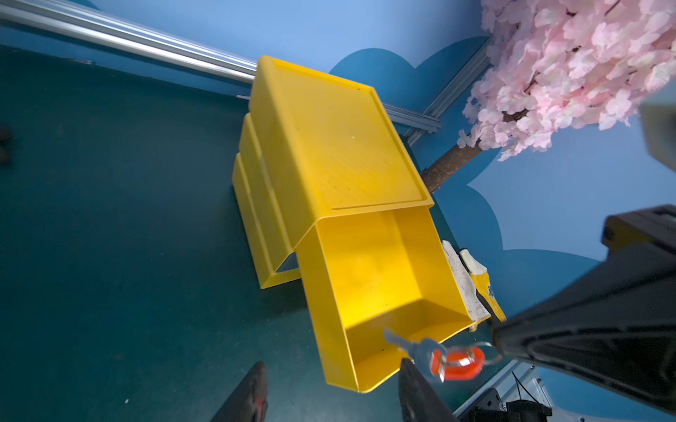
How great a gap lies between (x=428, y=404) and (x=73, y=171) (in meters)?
0.472

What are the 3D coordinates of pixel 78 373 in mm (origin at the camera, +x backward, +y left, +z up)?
(-249, 271, -148)

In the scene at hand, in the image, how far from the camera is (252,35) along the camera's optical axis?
1.486ft

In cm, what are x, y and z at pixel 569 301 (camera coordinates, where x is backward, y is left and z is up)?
(-12.1, -12.2, -3.7)

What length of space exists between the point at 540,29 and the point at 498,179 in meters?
0.370

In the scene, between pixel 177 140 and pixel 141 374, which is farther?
pixel 177 140

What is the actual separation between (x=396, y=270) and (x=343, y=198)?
0.156 meters

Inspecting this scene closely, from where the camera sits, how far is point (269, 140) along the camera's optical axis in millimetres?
271

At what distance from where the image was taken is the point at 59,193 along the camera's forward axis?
303 millimetres

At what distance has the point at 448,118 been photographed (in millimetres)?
750

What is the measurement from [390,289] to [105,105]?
20.28 inches

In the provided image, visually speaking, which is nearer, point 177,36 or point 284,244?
point 284,244

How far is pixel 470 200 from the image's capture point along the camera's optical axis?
2.370ft

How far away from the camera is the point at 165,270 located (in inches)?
12.71

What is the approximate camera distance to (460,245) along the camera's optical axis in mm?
757

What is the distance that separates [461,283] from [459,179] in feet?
1.036

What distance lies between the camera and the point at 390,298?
316 millimetres

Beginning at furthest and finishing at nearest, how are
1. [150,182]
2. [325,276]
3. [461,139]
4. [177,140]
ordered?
[461,139]
[177,140]
[150,182]
[325,276]

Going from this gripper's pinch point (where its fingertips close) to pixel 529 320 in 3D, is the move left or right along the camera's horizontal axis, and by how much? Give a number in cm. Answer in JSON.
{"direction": "right", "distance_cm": 10.7}

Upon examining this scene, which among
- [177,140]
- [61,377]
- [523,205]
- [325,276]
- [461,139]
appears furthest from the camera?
[523,205]

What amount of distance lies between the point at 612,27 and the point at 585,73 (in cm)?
5.1

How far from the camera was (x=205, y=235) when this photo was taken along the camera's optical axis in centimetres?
36.6

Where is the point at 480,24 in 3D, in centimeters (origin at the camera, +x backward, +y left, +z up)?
(-57.5, -35.6, 45.5)

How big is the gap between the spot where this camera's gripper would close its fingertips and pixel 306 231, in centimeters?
14.3

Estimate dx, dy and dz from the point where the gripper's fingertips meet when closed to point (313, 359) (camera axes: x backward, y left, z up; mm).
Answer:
(-273, 32, -146)

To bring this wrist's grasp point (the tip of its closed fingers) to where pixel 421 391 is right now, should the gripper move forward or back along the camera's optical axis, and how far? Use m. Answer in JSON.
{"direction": "back", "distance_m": 0.024}

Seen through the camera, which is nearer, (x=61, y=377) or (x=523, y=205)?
(x=61, y=377)
